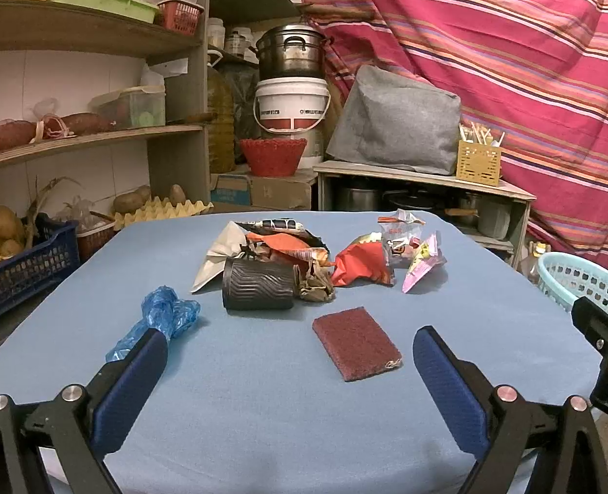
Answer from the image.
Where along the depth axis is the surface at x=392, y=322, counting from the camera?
roughly 0.309 metres
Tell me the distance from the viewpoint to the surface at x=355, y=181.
roughly 1.102 metres
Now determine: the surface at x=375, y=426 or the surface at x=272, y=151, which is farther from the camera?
the surface at x=272, y=151
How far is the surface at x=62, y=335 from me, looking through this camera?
roughly 0.250 metres
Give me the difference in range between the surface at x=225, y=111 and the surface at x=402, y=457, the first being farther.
roughly 0.892 metres
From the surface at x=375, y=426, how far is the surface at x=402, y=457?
roughly 0.034 metres
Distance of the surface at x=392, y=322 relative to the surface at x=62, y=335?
roughly 0.376 metres
